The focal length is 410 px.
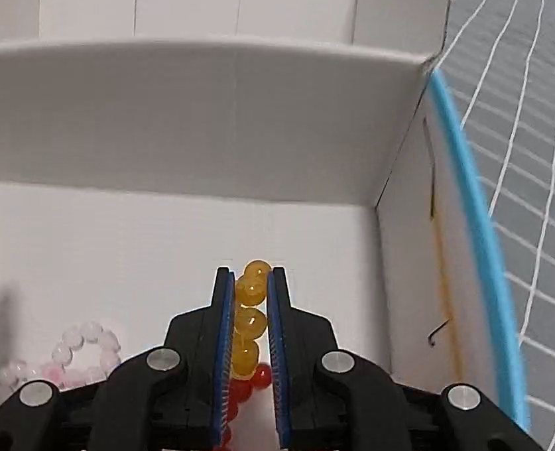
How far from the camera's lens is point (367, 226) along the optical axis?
26.2cm

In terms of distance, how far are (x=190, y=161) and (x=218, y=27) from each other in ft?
0.666

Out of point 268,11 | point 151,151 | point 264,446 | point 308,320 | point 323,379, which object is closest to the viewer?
point 323,379

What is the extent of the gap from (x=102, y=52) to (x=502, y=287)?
19.5 centimetres

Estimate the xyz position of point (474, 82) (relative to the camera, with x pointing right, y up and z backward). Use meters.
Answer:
(0.213, 0.146, -0.380)

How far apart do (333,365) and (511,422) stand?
3.7cm

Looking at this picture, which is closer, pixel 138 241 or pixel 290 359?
pixel 290 359

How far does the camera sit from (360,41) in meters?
0.342

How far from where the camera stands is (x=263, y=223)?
0.849 feet

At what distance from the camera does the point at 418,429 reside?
6.6 centimetres

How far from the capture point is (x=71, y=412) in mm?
66

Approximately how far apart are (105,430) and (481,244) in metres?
0.123

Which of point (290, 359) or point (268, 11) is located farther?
point (268, 11)

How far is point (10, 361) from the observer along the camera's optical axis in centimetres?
19.5

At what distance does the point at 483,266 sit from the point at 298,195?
0.152 meters

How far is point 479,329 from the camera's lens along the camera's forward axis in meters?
0.122

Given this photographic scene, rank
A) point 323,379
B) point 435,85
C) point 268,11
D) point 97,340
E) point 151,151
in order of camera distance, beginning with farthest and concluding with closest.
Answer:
1. point 268,11
2. point 151,151
3. point 97,340
4. point 435,85
5. point 323,379

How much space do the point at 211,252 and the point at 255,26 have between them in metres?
0.243

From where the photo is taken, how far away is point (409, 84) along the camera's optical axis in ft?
0.598

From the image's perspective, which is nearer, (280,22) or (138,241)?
(138,241)

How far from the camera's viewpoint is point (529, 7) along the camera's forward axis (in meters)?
0.533

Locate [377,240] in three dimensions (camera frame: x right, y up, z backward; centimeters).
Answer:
(6.4, -1.0, -25.7)

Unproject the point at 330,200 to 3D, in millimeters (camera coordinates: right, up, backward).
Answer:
(35, 16, -265)
